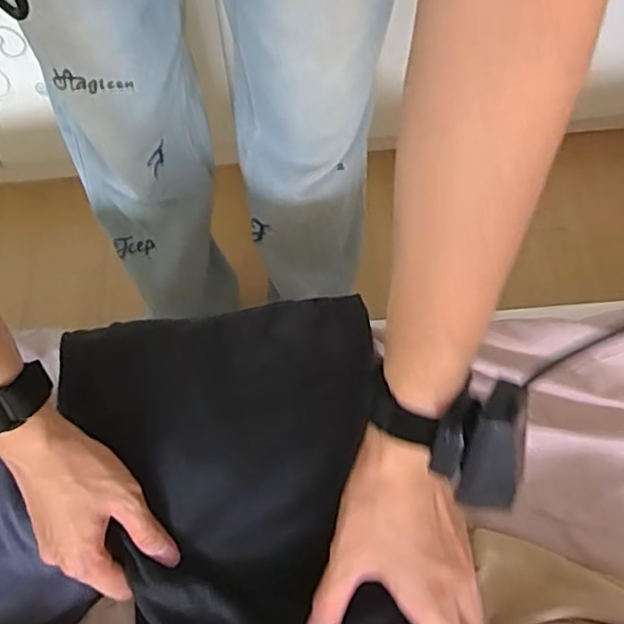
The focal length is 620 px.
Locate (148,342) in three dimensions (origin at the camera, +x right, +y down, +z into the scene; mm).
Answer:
(-134, 25, 501)

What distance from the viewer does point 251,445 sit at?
0.468 meters

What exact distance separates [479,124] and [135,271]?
25.23 inches

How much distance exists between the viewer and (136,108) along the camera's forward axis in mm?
600

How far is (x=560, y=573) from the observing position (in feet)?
1.511

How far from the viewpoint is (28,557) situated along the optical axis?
46.1cm

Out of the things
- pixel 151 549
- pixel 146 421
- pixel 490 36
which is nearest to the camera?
pixel 490 36

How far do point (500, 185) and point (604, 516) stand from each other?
358mm

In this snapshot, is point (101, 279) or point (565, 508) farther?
point (101, 279)

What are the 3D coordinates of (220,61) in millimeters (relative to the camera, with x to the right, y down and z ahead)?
(-147, -396, 982)

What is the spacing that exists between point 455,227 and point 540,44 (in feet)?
0.260

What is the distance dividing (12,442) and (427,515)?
247mm

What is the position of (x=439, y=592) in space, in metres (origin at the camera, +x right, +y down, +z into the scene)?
(0.071, 0.157, 0.349)

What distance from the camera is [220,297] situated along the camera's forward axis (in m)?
0.952

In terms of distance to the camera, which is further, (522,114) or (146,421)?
(146,421)

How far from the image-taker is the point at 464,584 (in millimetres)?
359

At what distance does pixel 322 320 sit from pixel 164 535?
22.1cm

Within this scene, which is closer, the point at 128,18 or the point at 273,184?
the point at 128,18

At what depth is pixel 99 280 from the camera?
110.7 cm

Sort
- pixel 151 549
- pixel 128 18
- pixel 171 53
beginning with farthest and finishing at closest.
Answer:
pixel 171 53 → pixel 128 18 → pixel 151 549

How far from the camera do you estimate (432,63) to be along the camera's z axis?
272 millimetres

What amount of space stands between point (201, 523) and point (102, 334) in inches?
6.68

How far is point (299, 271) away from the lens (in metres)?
0.837
